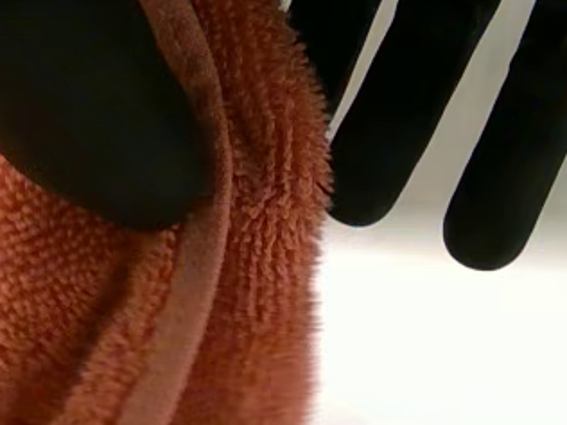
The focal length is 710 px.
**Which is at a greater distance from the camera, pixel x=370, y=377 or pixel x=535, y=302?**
Pixel x=535, y=302

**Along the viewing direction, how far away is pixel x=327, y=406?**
13.4 inches

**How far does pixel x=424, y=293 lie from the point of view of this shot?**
18.6 inches

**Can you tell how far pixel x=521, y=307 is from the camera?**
18.0 inches

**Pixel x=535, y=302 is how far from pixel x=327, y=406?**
7.6 inches

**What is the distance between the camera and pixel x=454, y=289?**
18.8 inches

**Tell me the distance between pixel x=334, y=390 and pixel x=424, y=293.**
5.6 inches

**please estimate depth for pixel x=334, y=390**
13.9 inches

